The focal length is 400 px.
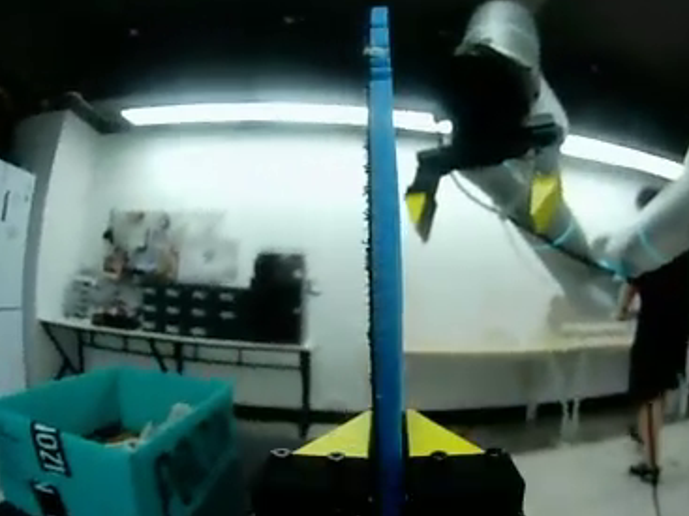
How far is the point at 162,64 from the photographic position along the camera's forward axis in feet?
9.808

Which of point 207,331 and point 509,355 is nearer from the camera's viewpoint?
point 509,355

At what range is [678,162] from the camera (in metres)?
2.760

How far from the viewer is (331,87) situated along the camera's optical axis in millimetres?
3055

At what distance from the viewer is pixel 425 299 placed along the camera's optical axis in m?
3.123

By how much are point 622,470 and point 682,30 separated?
3.331m

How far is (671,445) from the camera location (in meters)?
1.910

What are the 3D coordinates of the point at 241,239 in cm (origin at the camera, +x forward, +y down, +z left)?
(315.4, -15.2, 84.2)

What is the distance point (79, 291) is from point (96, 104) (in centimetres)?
168.9

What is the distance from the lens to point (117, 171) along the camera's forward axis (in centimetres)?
330.0

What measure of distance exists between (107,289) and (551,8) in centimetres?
420.7

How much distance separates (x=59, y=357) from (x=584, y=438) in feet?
14.916

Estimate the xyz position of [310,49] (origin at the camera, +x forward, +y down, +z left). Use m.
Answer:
(3.026, -1.755, 0.326)

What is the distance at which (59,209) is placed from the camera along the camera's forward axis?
2.824 meters

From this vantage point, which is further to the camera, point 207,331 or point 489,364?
point 489,364

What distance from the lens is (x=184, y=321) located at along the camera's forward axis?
275.2cm
